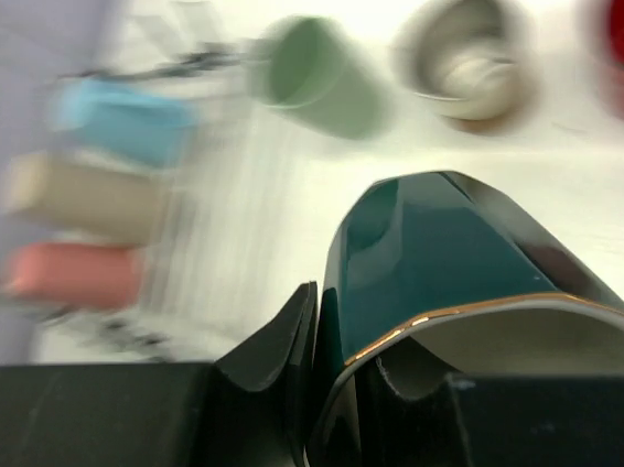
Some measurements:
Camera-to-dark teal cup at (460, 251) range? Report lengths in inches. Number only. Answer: 3.6
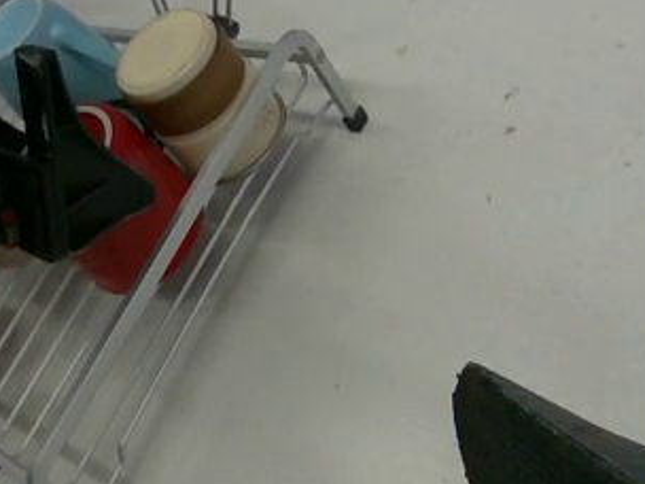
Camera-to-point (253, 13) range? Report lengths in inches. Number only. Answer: 26.1
